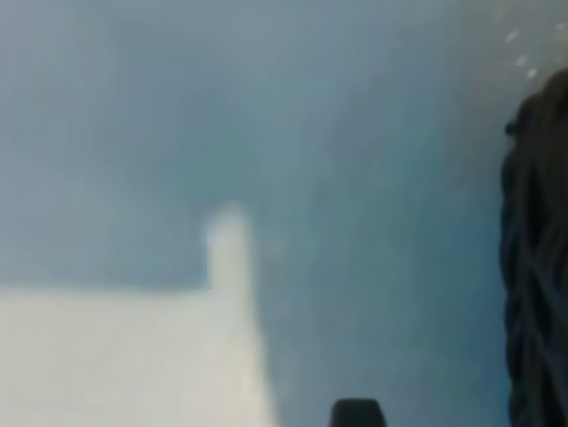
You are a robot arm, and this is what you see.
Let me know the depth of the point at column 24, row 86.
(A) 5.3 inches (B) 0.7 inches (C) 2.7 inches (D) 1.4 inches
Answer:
(A)
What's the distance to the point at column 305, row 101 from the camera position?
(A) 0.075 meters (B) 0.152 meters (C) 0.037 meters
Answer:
(B)
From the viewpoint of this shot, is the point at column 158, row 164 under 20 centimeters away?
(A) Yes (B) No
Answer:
(A)
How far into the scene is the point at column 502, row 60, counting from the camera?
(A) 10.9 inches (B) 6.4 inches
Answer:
(B)
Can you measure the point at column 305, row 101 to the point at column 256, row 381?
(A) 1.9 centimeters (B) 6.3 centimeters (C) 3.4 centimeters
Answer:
(B)
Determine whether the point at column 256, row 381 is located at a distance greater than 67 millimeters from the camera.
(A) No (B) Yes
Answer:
(B)
